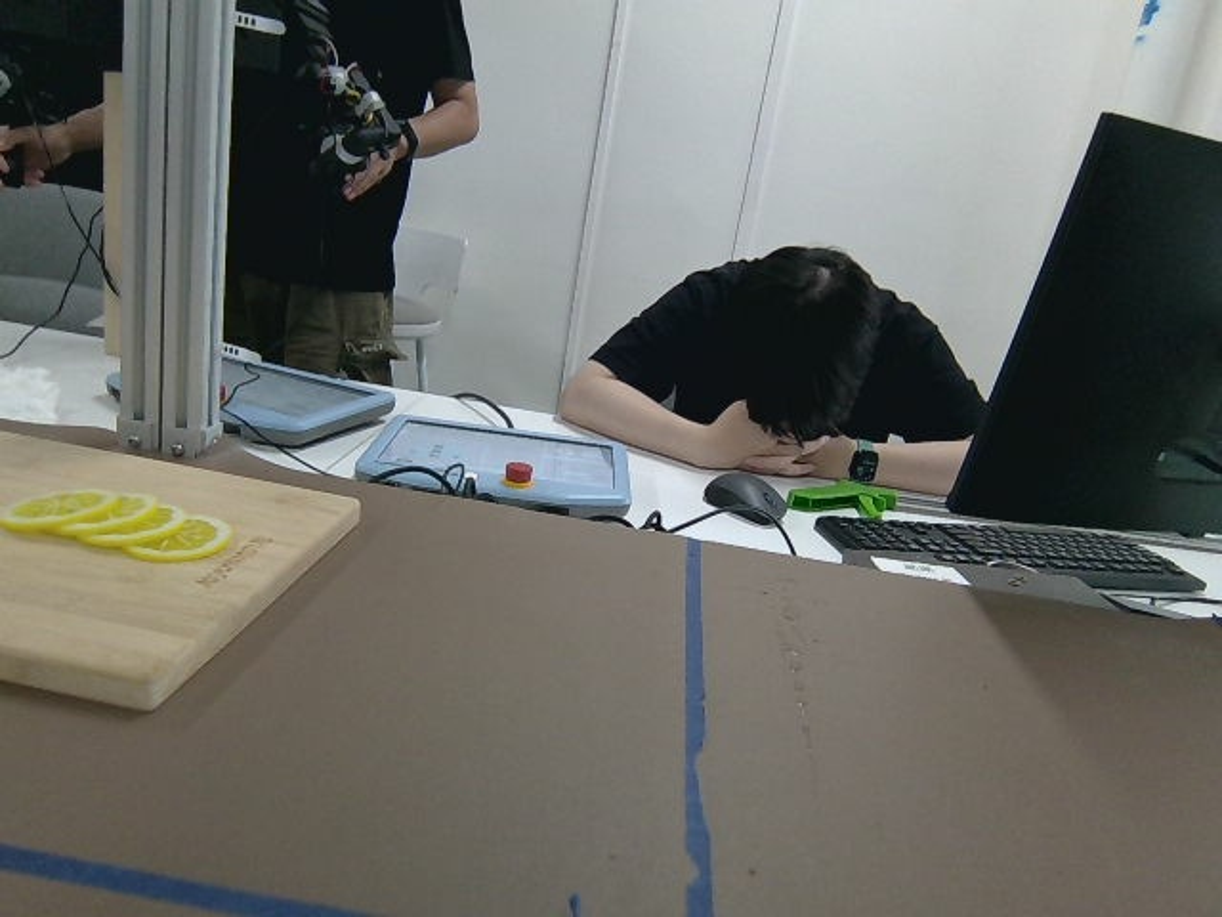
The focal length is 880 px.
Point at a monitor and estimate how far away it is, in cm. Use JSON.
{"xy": [1100, 430], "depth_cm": 71.2}
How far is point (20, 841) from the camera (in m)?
0.302
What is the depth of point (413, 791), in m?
0.358
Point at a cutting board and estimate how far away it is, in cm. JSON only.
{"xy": [104, 625], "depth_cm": 40.5}
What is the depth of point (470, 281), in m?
2.513
